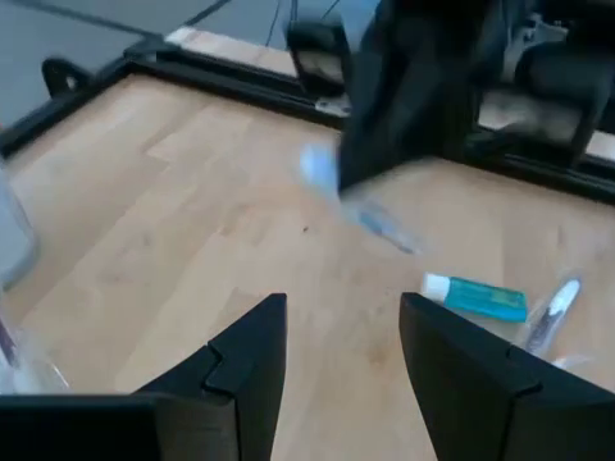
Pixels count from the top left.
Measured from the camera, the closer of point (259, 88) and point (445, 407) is point (445, 407).
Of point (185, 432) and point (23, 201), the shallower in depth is point (185, 432).
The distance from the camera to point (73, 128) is 50 centimetres.
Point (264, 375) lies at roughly 7 centimetres from the camera.
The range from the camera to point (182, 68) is 60 centimetres.
